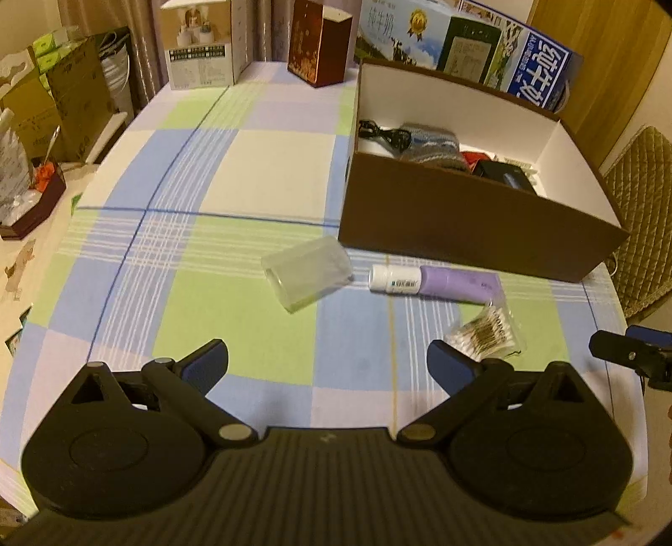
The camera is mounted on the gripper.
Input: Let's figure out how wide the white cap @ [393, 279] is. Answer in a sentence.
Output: The physical width of the white cap @ [393, 279] comes out to 2.6 cm.
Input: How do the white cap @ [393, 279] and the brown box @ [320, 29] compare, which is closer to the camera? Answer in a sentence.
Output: In the comparison between the white cap @ [393, 279] and the brown box @ [320, 29], the closer to the camera is the white cap.
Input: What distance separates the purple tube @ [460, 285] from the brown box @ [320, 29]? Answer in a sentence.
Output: A string stretched from the purple tube @ [460, 285] to the brown box @ [320, 29] would measure 45.3 cm.
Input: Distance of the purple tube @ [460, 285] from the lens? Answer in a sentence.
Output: From where the picture was taken, the purple tube @ [460, 285] is about 29.1 cm away.
